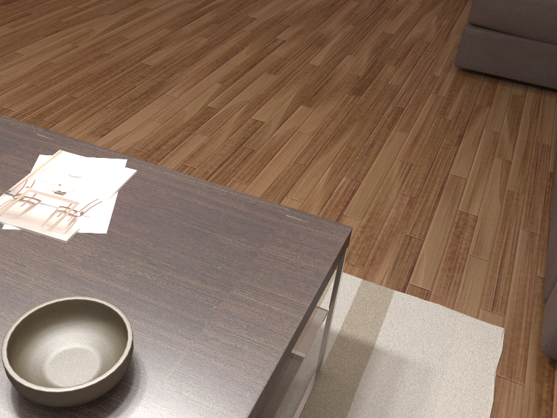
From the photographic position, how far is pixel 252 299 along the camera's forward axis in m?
1.27

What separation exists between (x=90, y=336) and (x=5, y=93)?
241 cm

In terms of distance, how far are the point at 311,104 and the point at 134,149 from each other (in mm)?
1055

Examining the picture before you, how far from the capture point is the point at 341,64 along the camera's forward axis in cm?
384

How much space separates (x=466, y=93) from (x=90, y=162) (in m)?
2.65

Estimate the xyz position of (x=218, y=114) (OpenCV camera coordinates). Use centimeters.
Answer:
(-31, -49, 314)

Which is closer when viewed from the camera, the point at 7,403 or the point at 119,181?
the point at 7,403

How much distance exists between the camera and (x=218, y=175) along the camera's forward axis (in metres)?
2.67

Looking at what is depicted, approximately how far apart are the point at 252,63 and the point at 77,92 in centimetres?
109

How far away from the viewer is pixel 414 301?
2125 millimetres

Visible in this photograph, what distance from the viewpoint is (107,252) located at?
134 cm

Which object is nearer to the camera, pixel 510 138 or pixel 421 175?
pixel 421 175

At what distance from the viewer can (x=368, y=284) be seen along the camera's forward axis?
85.4 inches

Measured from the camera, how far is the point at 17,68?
11.0ft

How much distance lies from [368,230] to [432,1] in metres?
3.36

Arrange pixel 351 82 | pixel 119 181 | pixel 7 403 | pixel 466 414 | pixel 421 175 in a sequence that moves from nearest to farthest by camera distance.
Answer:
1. pixel 7 403
2. pixel 119 181
3. pixel 466 414
4. pixel 421 175
5. pixel 351 82

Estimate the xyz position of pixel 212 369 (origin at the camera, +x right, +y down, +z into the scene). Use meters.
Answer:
(-0.12, 0.30, 1.11)

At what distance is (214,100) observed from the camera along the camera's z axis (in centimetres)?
327

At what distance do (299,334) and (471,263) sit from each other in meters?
1.29

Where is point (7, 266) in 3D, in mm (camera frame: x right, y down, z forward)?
(-583, 123, 1272)

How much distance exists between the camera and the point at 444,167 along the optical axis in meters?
2.92

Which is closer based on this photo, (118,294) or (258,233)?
(118,294)

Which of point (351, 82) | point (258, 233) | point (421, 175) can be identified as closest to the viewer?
point (258, 233)
